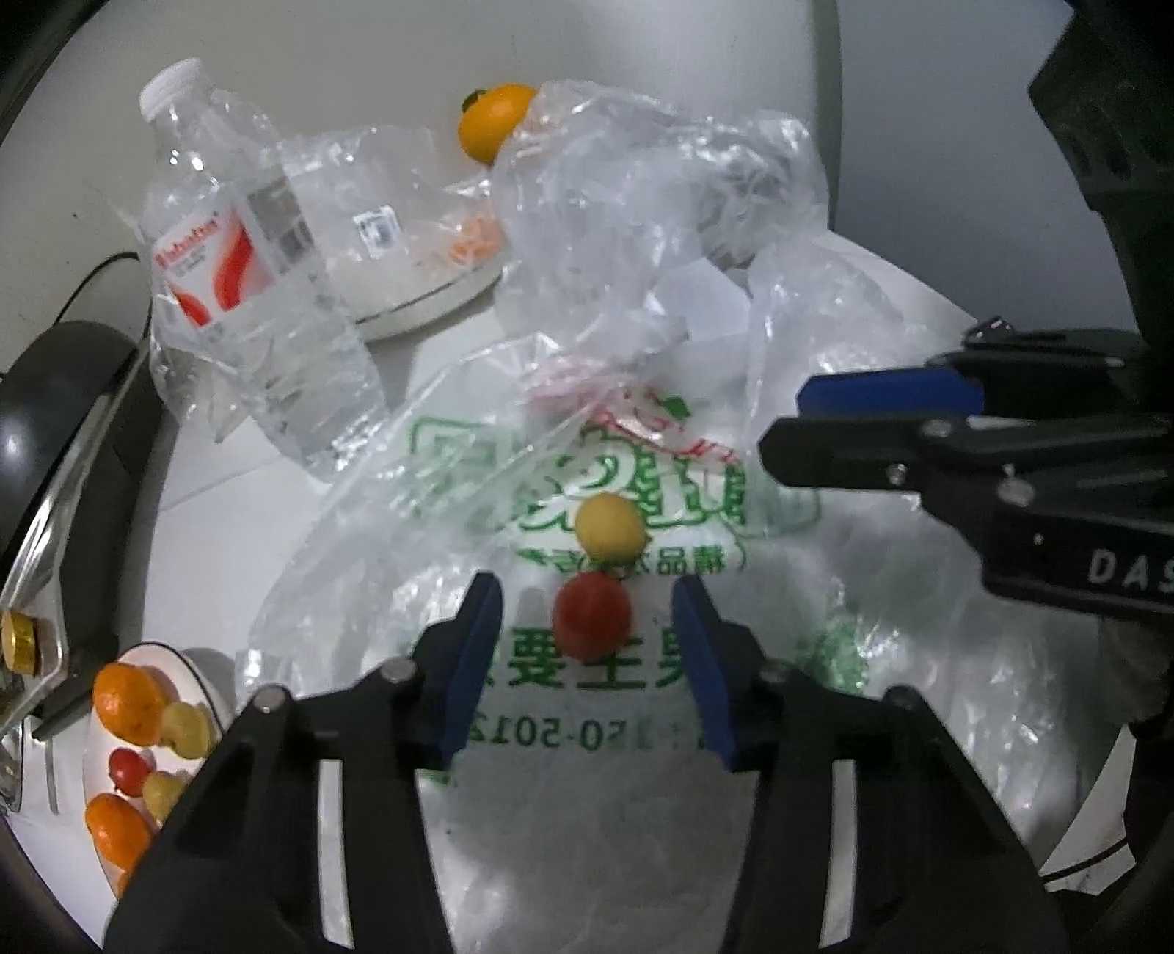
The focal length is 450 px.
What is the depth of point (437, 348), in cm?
27.5
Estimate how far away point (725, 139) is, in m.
0.127
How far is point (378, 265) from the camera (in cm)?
24.3
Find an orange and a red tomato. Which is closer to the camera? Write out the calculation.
Orange: pixel (491, 117), depth ≈ 31.2 cm
Red tomato: pixel (593, 607), depth ≈ 13.2 cm
Depths: 13.2 < 31.2
Answer: red tomato
